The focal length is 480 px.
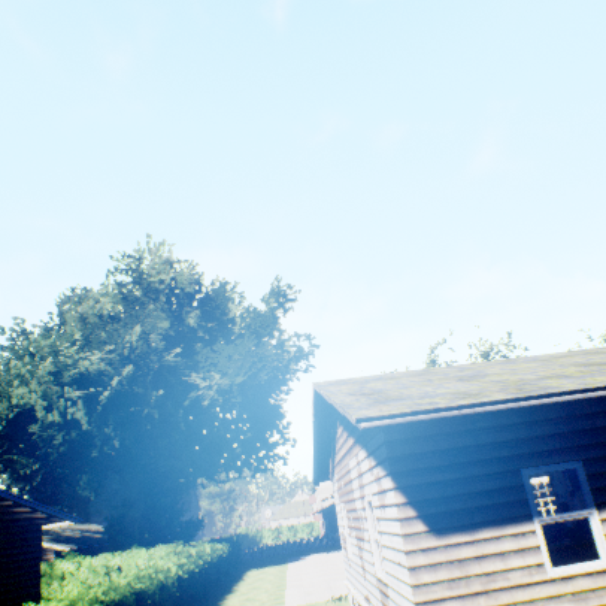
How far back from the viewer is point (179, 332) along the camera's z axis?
144 ft

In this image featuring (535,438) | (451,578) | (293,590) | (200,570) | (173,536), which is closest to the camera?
(451,578)

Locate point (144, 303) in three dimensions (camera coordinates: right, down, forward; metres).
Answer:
(-14.29, 0.42, 44.13)

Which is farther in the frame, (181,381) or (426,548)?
(181,381)

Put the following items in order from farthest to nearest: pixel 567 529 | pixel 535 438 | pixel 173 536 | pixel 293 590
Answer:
pixel 173 536 > pixel 293 590 > pixel 567 529 > pixel 535 438

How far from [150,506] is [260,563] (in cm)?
1067

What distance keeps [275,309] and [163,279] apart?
10708 millimetres

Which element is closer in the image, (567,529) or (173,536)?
(567,529)

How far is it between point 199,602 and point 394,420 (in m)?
22.2

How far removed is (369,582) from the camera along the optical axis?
10267mm

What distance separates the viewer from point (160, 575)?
1669 cm

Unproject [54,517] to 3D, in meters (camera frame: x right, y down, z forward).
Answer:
(-9.59, 8.37, 17.95)

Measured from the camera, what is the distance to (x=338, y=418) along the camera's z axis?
511 inches

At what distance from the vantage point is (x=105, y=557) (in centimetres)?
2398

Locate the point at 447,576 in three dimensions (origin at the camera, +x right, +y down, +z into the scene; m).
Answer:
(2.13, 4.06, 6.52)

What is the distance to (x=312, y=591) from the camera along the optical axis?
20.5 m

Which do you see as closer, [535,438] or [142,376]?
[535,438]

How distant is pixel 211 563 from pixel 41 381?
54.8ft

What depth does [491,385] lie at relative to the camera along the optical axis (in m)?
7.90

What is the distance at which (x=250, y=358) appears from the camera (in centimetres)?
3467

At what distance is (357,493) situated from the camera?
10.7 metres

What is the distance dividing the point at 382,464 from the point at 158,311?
1399 inches

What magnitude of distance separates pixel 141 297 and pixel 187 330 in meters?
5.83
